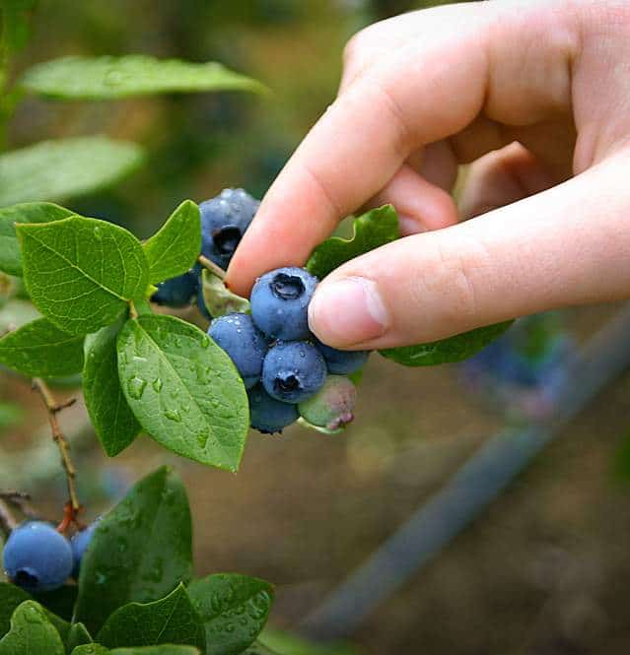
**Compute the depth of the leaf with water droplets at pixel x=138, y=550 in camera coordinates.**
11.1 inches

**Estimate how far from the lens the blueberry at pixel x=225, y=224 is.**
11.4 inches

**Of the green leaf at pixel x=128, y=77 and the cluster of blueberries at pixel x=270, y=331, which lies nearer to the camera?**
the cluster of blueberries

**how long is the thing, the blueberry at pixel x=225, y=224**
0.6 inches

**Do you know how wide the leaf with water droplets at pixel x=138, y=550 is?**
0.8 inches

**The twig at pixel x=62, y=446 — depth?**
11.6 inches

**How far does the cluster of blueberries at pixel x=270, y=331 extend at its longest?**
1.9 inches

